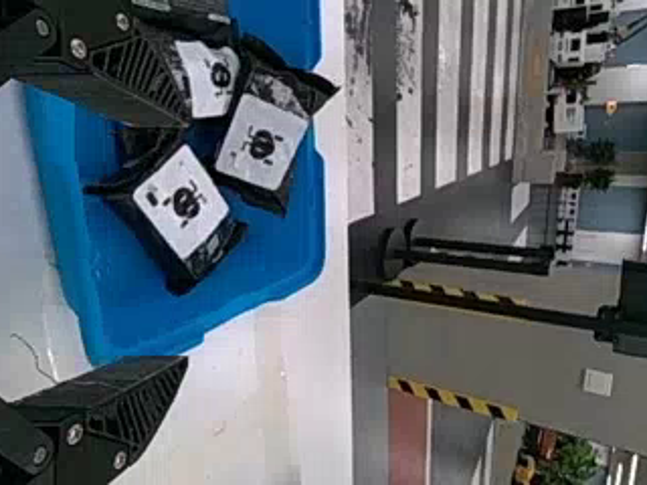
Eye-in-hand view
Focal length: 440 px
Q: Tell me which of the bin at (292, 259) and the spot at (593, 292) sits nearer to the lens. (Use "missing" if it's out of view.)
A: the bin at (292, 259)
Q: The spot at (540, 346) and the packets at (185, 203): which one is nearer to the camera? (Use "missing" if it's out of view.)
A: the packets at (185, 203)
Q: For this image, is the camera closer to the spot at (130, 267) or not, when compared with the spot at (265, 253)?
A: yep
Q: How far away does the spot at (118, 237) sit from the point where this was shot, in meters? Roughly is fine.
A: 0.32 m
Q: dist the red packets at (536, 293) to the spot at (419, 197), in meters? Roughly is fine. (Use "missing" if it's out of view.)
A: missing
